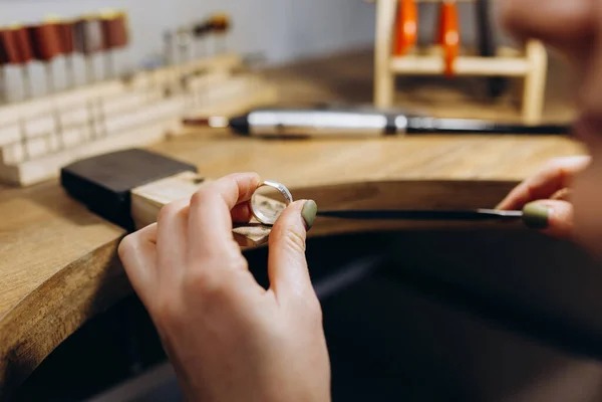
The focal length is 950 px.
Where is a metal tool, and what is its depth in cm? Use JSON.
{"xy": [425, 215], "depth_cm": 52.2}
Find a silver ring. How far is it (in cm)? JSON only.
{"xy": [275, 215], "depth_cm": 47.9}
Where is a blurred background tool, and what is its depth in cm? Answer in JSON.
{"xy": [361, 123], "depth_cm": 65.4}
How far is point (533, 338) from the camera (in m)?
0.853
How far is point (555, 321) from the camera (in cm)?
85.2
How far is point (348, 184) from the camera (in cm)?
56.6
